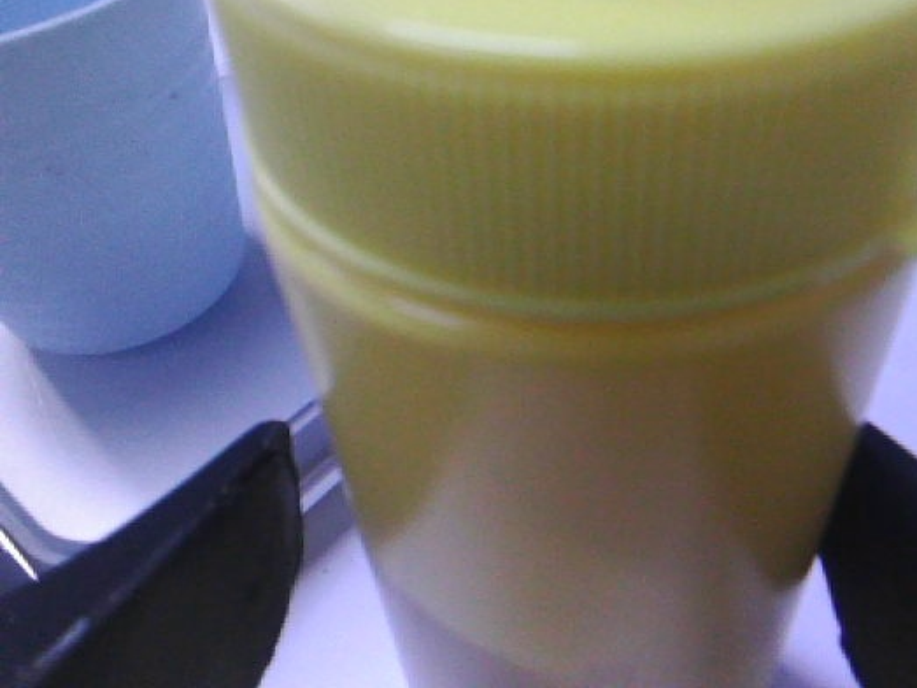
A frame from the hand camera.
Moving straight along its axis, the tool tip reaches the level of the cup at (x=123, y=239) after 6.5 centimeters.
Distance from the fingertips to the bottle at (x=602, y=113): 7.3 centimeters.
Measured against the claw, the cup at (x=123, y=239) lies left.
